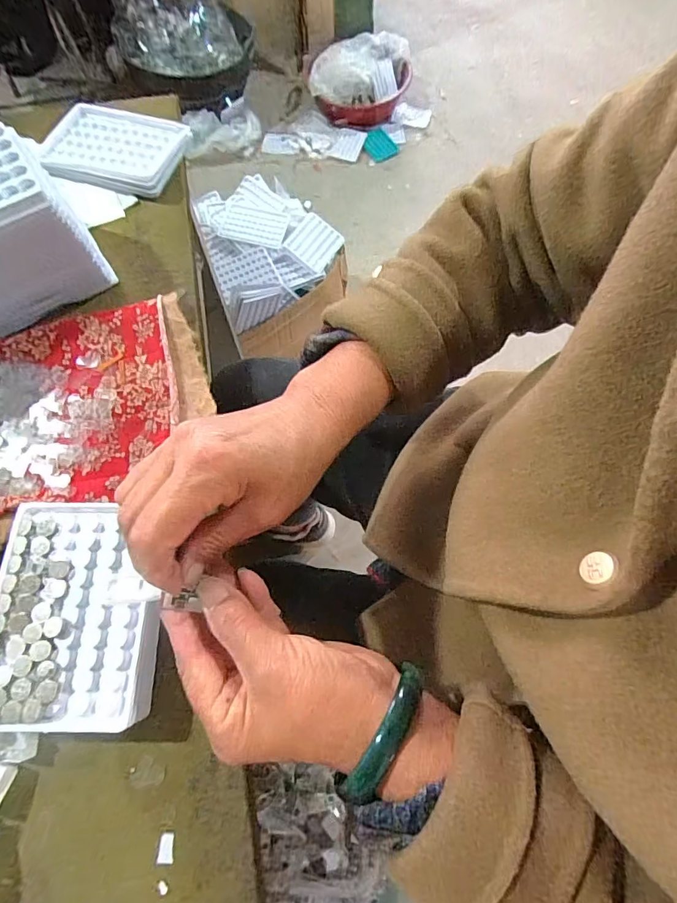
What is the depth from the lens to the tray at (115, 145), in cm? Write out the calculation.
Edges: (47, 135), (178, 166)
Actual span parallel to the image plane ≈ 13.7 cm
Apparent span = √((178 − 47)² + (166 − 135)²) = 135 px
Focal length ≈ 440 px
Depth = focal length × actual span / apparent span = 440 × 13.7 / 135 = 44.7 cm
